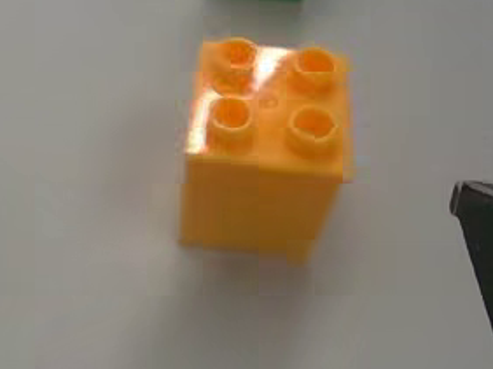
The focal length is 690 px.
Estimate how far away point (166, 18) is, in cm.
20.4
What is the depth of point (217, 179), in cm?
13.6
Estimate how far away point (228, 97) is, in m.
0.134
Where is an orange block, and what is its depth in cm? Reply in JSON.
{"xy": [270, 142], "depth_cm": 13.3}
